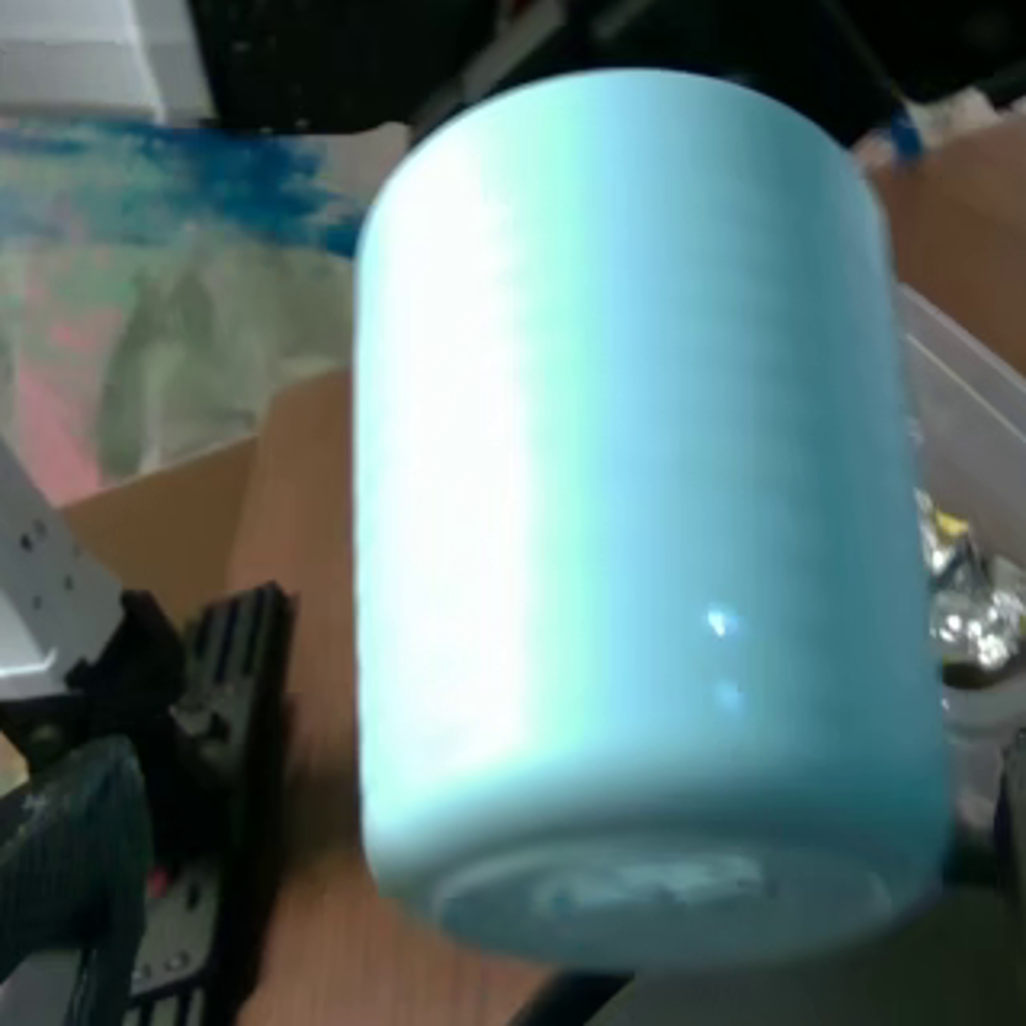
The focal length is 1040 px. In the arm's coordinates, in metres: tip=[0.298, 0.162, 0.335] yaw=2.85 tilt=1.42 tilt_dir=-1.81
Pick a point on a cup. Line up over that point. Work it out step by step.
Cup: pixel (649, 450)
Spot straight below the gripper: (571, 825)
Offset right in the picture ≈ 0.016 m
Offset up in the picture ≈ 0.021 m
Picture right, in the arm's axes = (cos(yaw), sin(yaw)) = (cos(2.85), sin(2.85)) = (-0.958, 0.287)
Picture up, in the arm's axes = (-sin(yaw), cos(yaw)) = (-0.287, -0.958)
Move = offset right × picture right + offset up × picture up = 0.016 × (-0.958, 0.287) + 0.021 × (-0.287, -0.958) = (-0.021, -0.016) m
Goal = tip + move = (0.298, 0.162) + (-0.021, -0.016) = (0.277, 0.146) m
Length of the move = √((-0.021)² + (-0.016)²) = 0.026 m
Already lined up (within 0.02 m)? 0.026 ≥ 0.02, so no
